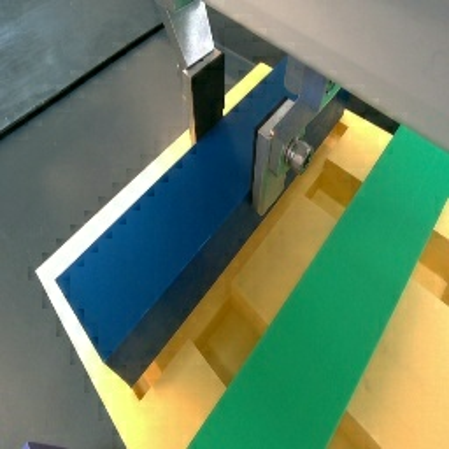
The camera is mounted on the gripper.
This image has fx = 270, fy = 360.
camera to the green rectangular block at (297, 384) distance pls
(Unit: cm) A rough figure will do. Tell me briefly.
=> Around 11 centimeters.
